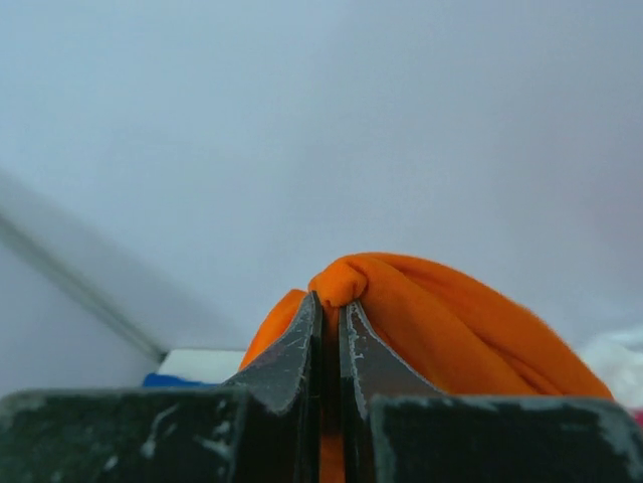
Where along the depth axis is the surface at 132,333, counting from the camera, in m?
1.028 m.
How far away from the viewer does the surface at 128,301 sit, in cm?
98.3 cm.
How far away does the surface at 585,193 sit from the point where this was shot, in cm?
39.9 cm.
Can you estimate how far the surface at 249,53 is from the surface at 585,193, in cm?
34.9 cm.
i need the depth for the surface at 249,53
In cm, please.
42.4 cm.
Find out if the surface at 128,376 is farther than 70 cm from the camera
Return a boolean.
True
